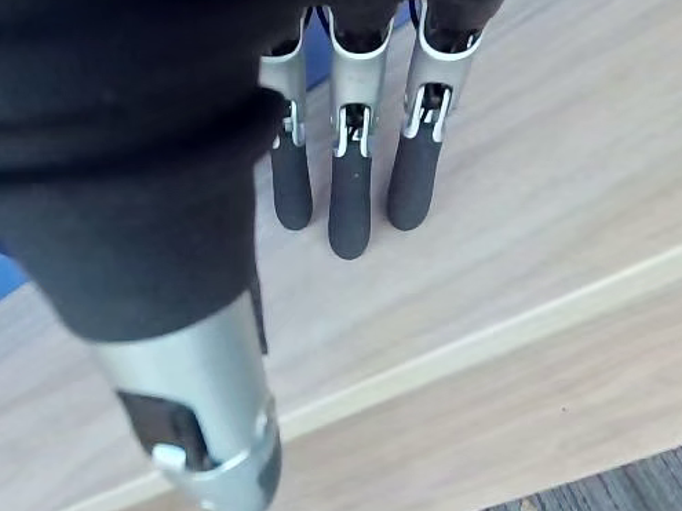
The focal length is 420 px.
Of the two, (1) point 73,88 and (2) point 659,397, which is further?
(2) point 659,397

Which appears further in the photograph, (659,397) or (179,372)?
(659,397)

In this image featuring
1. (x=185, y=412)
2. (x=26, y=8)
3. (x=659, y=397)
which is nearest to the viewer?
(x=26, y=8)

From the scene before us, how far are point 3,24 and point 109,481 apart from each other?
144 mm

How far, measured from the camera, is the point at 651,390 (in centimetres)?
16.2

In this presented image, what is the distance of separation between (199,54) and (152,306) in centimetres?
2.9

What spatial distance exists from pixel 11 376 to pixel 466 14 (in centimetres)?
22.7

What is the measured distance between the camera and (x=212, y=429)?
0.059 meters

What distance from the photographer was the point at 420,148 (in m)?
0.111

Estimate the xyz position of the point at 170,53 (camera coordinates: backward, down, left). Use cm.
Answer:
(-4.0, -2.0, 1.7)

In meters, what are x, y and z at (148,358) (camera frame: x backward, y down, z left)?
(-0.051, 0.013, 0.024)

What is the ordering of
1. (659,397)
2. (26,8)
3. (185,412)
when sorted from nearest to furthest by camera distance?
(26,8) < (185,412) < (659,397)

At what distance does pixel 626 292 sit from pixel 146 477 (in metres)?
0.144

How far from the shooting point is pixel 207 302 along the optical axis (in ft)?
0.168

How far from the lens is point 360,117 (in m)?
0.112

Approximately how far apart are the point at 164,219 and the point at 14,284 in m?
0.235

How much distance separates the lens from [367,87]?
0.352ft

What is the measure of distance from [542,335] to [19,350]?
0.716ft

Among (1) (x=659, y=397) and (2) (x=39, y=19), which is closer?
(2) (x=39, y=19)

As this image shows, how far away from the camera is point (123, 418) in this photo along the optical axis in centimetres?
14.1

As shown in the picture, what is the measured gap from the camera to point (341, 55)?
10.2 cm

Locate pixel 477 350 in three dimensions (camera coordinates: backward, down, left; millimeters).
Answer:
(-112, 24, -35)

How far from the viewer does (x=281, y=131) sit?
12.4 cm
